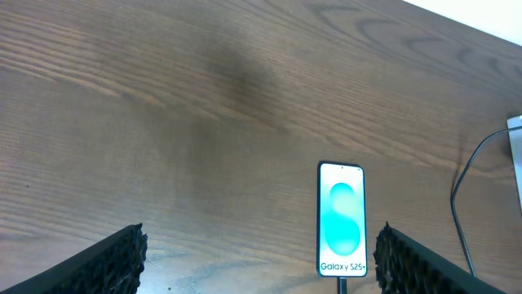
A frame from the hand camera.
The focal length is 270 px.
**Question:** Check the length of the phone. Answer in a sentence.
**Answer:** A ruler laid along the phone would read about 158 mm.

